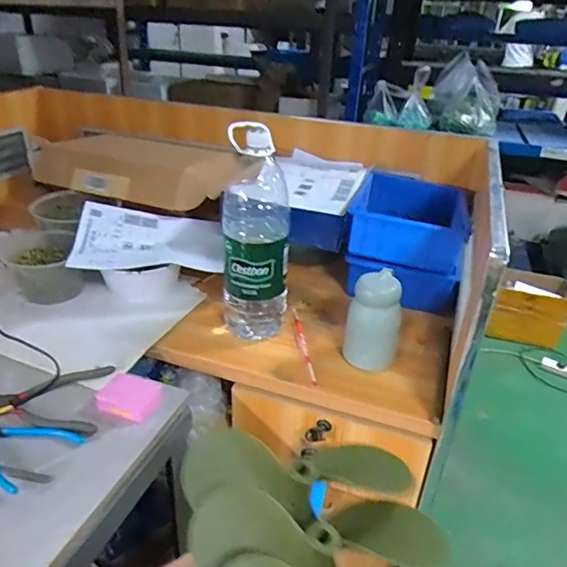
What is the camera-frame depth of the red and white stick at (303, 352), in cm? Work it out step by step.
Edges: (293, 309), (313, 386)
Physical span across the line of sight ≈ 12.7 cm
Span in pixels = √((313 - 293)² + (386 - 309)²) = 80 px
Focal length ≈ 480 px
Depth = focal length × physical span / span in pixels = 480 × 12.7 / 80 = 76.2 cm
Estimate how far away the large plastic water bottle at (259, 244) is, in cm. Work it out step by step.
Edges: (254, 122), (254, 340)
Physical span across the line of sight ≈ 33.6 cm
Span in pixels = 340 - 122 = 218 px
Depth = focal length × physical span / span in pixels = 480 × 33.6 / 218 = 74.0 cm
